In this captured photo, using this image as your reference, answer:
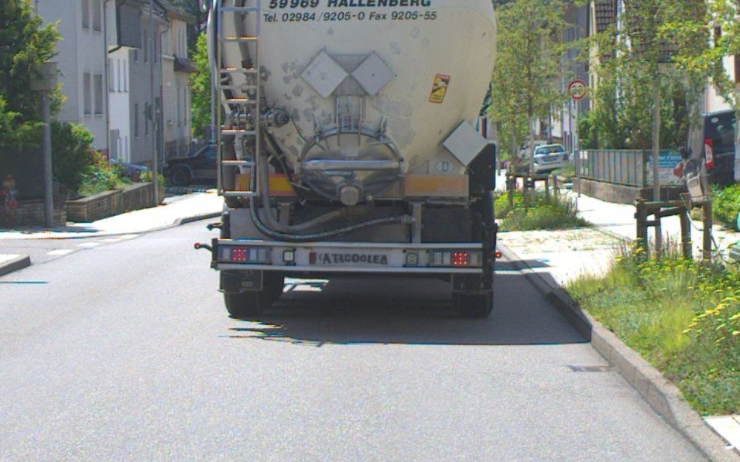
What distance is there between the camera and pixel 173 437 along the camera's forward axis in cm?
1442

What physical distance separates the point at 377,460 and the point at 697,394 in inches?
124

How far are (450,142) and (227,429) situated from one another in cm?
803

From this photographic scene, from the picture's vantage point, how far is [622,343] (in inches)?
820

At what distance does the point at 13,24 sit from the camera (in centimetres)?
5312

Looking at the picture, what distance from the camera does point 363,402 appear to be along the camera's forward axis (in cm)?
1656

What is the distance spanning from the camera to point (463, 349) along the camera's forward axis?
69.2 ft

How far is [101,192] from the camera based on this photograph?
61691 millimetres

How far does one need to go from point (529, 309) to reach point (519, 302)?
2.84ft

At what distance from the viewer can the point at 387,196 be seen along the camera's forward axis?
2242 cm

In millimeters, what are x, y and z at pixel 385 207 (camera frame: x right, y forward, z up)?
(140, 24954, 221)

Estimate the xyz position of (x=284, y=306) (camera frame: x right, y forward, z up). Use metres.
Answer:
(-0.79, 24.52, -0.69)

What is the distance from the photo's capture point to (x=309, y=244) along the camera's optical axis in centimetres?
2208

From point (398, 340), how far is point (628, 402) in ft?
17.9

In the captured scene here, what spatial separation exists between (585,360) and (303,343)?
2662mm

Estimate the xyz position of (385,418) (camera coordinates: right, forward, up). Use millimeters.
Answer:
(93, 15468, -1086)

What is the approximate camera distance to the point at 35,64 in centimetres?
5188
